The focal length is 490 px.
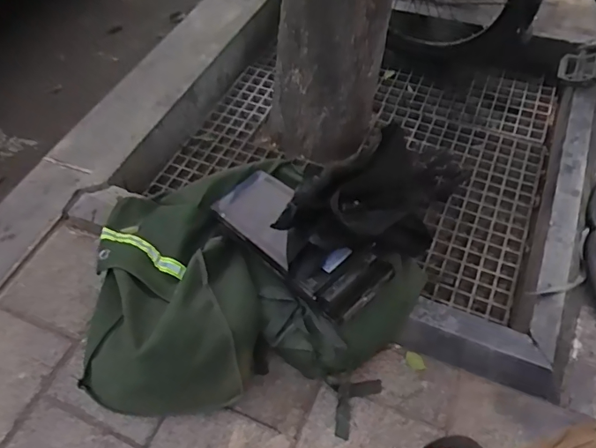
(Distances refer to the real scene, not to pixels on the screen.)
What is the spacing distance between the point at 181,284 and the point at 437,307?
0.506 m

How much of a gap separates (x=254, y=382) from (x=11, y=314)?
1.896 ft

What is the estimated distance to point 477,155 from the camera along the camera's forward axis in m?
1.327

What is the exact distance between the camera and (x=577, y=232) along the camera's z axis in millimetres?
1075

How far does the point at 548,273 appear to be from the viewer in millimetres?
1008

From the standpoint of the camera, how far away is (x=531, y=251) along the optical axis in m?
1.158

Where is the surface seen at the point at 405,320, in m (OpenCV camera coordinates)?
(0.212, 0.191, 0.968)

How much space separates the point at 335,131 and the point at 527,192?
0.518m

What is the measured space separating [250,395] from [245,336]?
15.7cm

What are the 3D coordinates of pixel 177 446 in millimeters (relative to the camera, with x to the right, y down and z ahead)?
(-222, 410, 901)

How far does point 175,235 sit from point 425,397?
591 mm

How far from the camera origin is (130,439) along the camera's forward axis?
0.906 meters

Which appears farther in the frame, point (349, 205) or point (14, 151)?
point (14, 151)

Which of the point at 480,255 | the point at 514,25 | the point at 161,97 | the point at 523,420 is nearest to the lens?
the point at 523,420

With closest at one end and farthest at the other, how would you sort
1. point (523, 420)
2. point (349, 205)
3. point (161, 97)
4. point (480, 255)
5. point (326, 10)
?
1. point (349, 205)
2. point (523, 420)
3. point (326, 10)
4. point (480, 255)
5. point (161, 97)

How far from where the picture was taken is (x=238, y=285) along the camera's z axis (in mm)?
937

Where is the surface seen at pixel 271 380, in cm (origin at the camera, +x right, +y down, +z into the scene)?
(-5.1, 30.8, 96.5)

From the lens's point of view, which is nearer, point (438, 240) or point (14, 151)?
point (438, 240)

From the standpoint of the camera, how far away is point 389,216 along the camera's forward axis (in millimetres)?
834

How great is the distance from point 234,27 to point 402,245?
101.7cm

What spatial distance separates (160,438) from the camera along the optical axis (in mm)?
911

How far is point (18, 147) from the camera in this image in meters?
1.496

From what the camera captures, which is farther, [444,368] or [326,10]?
[326,10]
